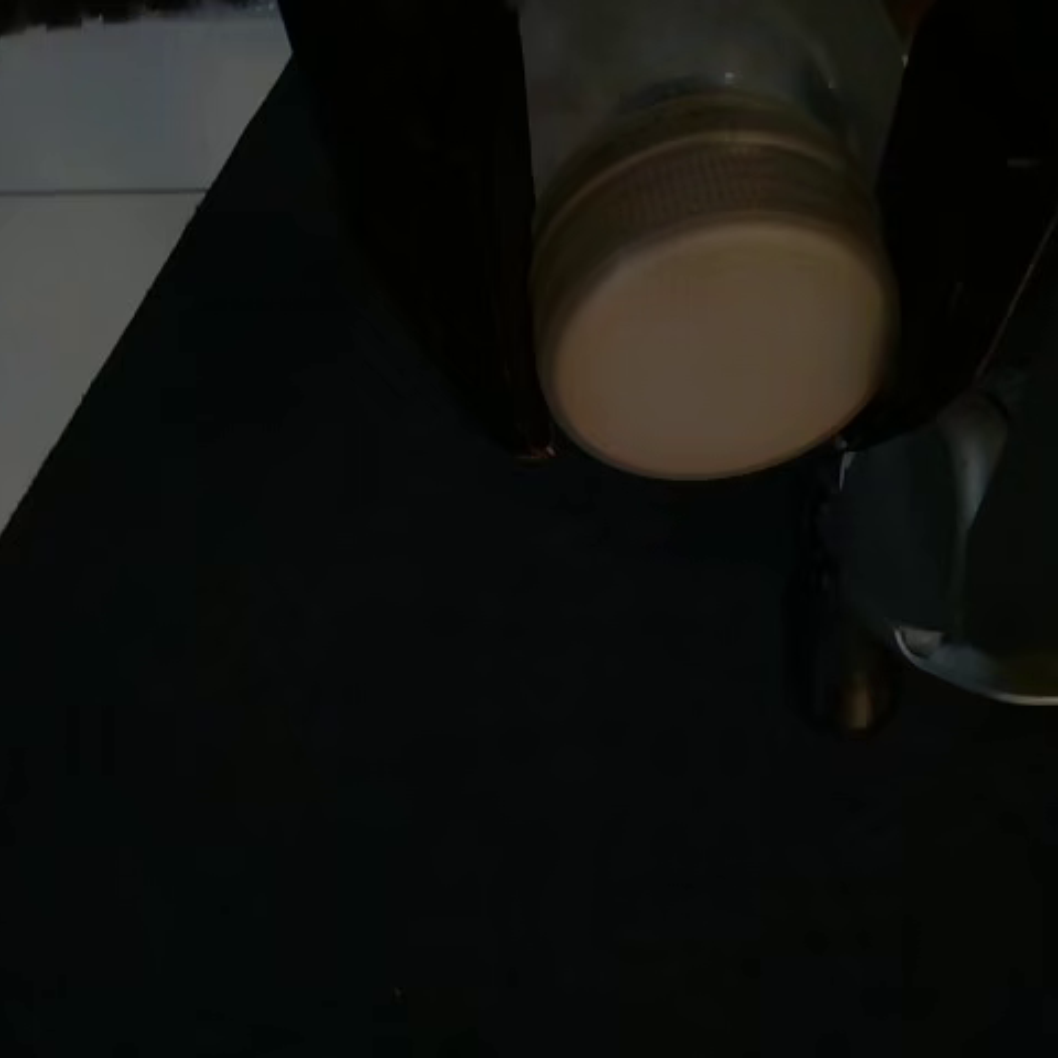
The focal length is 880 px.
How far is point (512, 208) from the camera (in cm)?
7.2
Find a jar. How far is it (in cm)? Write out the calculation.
Position in the image: (715, 298)
Opposite edges: (536, 239), (878, 239)
Span in pixels = 878 - 536 = 342 px
True span ~ 3.0 cm
Distance from the camera = focal length * true span / span in pixels = 880 * 3.0 / 342 = 7.7 cm
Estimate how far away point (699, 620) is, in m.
0.59
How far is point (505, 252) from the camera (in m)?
0.07
